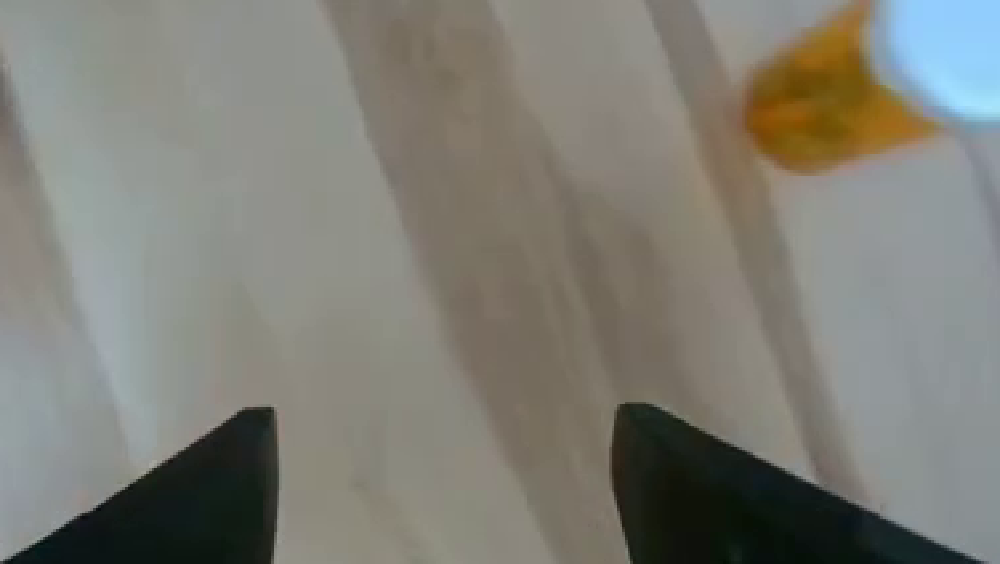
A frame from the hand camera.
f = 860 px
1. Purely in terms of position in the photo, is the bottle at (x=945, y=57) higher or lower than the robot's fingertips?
In the photo, the bottle at (x=945, y=57) appears higher than the robot's fingertips.
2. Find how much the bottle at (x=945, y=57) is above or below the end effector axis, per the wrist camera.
I'd say 4.1 centimeters up.
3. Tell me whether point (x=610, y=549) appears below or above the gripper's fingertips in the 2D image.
Point (x=610, y=549) appears below the gripper's fingertips in the 2D image.
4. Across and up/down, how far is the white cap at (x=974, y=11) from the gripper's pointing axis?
It's 12.5 centimeters right and 5.0 centimeters up in the gripper's frame.
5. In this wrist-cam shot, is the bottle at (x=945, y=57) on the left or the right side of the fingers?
Right, I think.
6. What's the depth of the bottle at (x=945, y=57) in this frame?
About 19.1 centimeters from the camera.
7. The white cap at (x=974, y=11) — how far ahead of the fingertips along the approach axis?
Approximately 10.7 centimeters.
